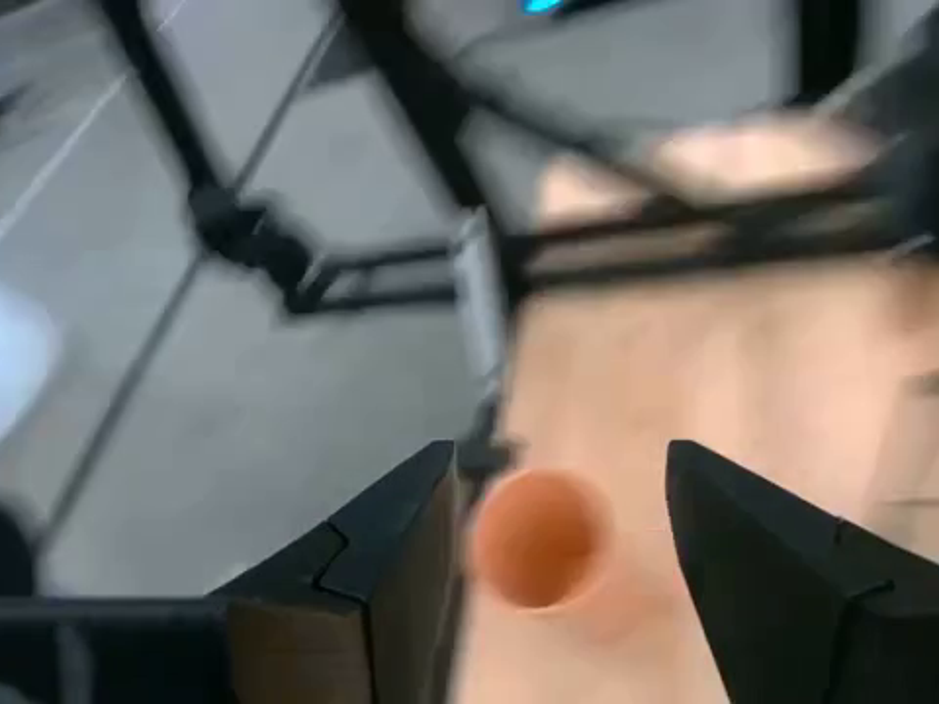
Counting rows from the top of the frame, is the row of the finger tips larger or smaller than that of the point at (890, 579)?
Smaller

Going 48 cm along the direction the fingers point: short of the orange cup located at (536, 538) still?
No

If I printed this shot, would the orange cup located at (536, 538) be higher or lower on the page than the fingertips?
Lower

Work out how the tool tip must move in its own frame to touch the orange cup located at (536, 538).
Right: 0.4 cm, then down: 16.6 cm, then forward: 20.7 cm

